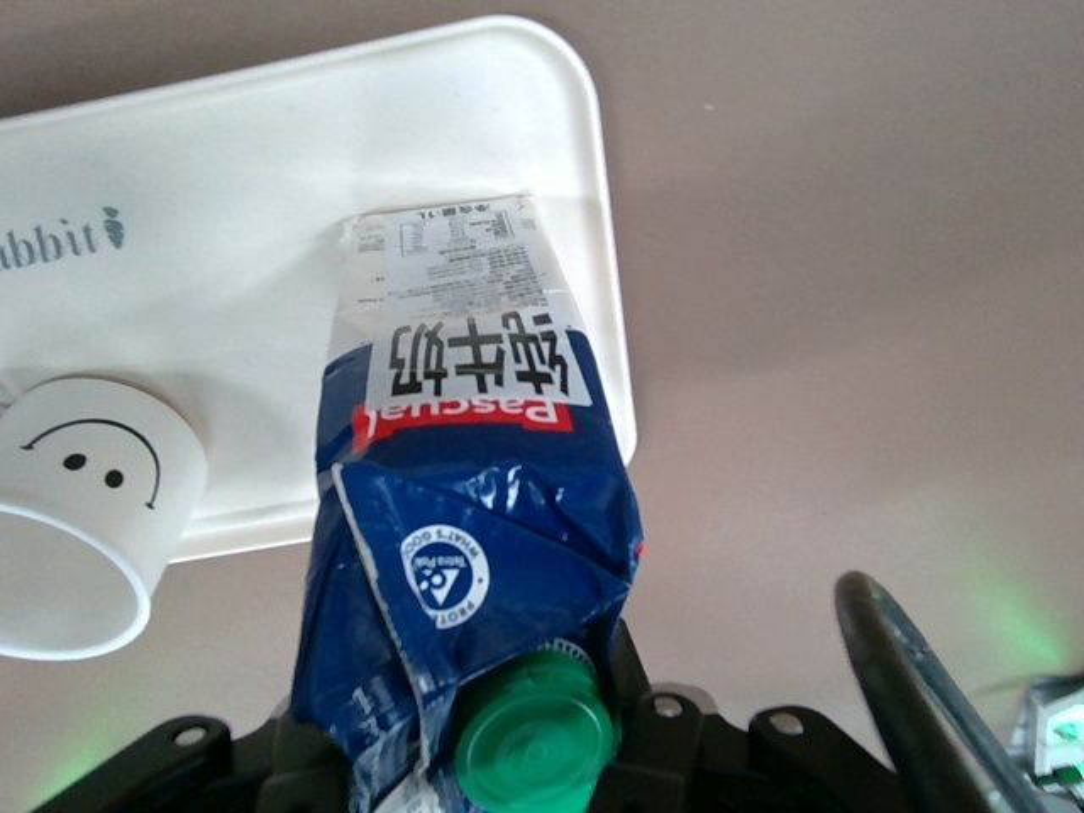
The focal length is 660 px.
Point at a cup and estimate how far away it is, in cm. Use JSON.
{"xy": [85, 508], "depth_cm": 24.2}
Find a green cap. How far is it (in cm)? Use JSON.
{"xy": [532, 734], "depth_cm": 11.6}
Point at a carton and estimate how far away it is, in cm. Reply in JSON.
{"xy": [466, 544], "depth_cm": 11.4}
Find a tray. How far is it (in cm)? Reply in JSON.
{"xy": [254, 219], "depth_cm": 25.8}
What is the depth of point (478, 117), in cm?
24.0
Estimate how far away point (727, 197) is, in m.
0.271
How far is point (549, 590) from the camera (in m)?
0.118
